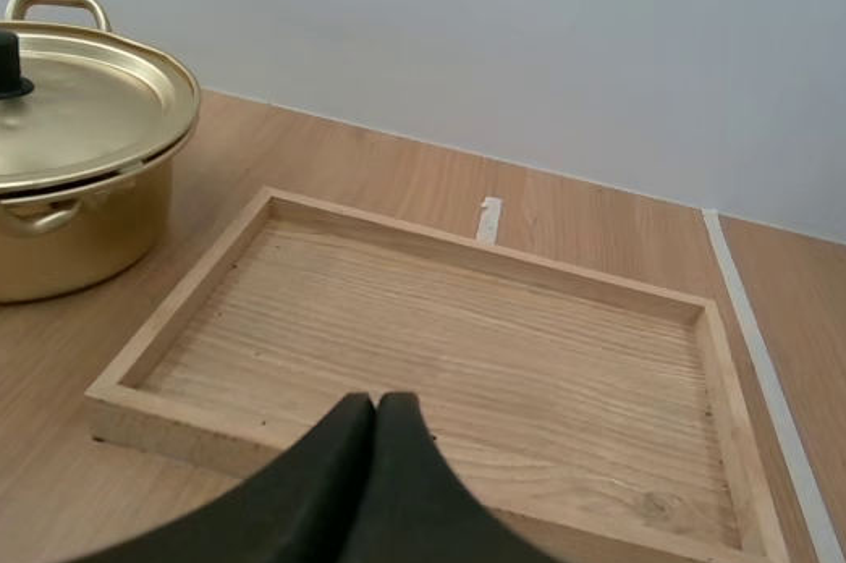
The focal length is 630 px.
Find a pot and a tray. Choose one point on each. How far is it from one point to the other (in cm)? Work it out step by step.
Pot: pixel (60, 123), depth ≈ 27.2 cm
Tray: pixel (578, 390), depth ≈ 29.3 cm
Offset in the image plane ≈ 26.1 cm
Depth offset = 29.3 − 27.2 = 2.1 cm
Total distance = √(offset in the image plane² + depth offset²) = √(26.1² + 2.1²) = 26.2 cm
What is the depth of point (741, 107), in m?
0.433
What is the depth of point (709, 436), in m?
0.285
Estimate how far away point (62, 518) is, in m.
0.211
